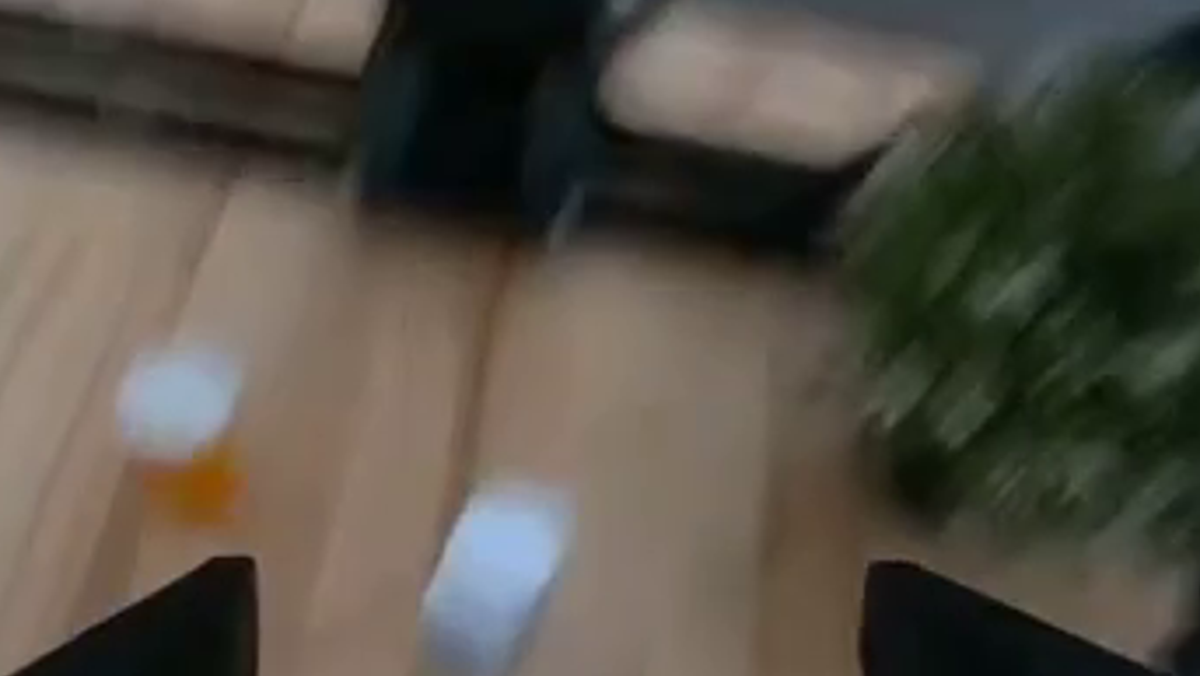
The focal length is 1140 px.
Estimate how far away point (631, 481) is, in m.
0.510
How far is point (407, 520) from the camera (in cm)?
48.8
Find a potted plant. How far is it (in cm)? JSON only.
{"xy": [1121, 362], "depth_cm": 35.5}
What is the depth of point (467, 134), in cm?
55.2
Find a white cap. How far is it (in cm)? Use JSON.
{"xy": [173, 401], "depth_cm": 43.1}
